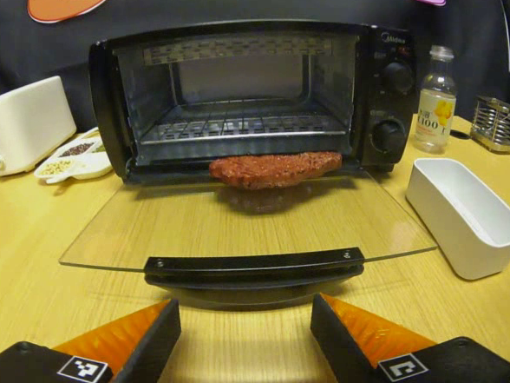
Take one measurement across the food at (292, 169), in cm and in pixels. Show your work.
Actual span ≈ 12.6 cm
Edge pixels: (211, 174), (338, 167)
Span in the image = √((338 - 211)² + (174 - 167)²) = 127 px
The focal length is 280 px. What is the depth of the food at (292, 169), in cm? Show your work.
Distance from the camera = focal length · actual span / span in the image = 280 · 12.6 / 127 = 27.8 cm
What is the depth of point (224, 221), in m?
0.253
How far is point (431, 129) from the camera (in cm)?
33.1
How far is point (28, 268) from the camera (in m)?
0.193
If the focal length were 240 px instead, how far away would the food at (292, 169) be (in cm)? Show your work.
Distance from the camera = focal length · actual span / span in the image = 240 · 12.6 / 127 = 23.8 cm
